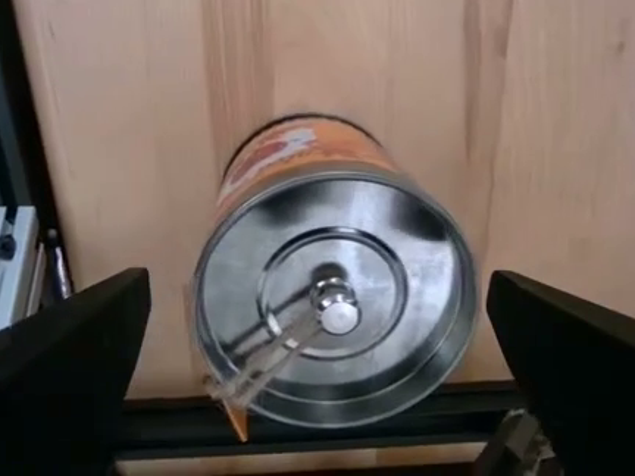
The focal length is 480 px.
Measure how far the orange label seen at <306, 140> is from the gripper's fingertips.
A) 59mm
B) 86mm
A) 59mm
Sideways, where's the tin can seen at <335, 247> compared to the fingertips (mm)?
4mm to the right
How far forward along the gripper's pointing direction does the tin can seen at <335, 247> sit relative to the gripper's fingertips?
A) 117mm
B) 33mm
C) 17mm
D) 62mm
C) 17mm
